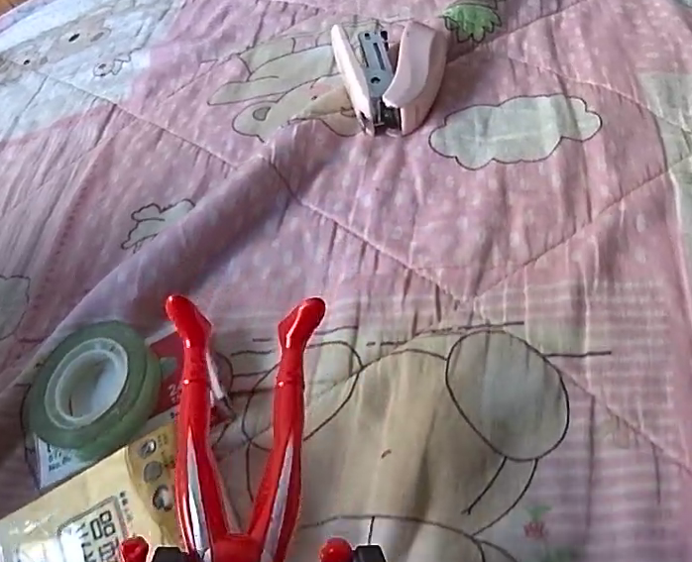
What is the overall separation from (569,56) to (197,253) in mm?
189

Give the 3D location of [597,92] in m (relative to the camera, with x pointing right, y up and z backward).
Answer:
(0.107, 0.084, -0.238)

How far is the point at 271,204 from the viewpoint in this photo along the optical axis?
24.1 cm

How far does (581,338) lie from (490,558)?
0.231 ft

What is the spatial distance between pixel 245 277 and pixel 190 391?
9.0 centimetres

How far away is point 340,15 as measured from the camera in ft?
1.092

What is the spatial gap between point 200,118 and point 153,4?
207 mm

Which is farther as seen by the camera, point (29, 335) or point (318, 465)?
point (29, 335)

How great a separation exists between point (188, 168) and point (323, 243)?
0.094 m

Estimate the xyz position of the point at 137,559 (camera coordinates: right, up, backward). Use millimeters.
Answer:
(-44, -59, -115)

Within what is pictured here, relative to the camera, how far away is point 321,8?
34.5cm

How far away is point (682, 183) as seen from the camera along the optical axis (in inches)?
7.82

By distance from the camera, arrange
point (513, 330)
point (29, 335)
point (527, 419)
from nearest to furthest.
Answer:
point (527, 419), point (513, 330), point (29, 335)

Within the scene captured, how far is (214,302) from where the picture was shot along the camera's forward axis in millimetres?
220

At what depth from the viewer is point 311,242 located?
0.227 metres

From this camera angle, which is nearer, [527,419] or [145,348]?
[527,419]

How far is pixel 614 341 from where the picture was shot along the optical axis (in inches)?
6.68

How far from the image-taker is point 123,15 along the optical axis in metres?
0.444

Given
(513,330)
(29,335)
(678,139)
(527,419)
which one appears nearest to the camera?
(527,419)

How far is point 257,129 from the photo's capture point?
11.06 inches

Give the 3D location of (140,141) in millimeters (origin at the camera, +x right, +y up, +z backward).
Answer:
(-106, 78, -307)

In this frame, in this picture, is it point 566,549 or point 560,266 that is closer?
point 566,549

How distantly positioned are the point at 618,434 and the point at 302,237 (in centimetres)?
13.2
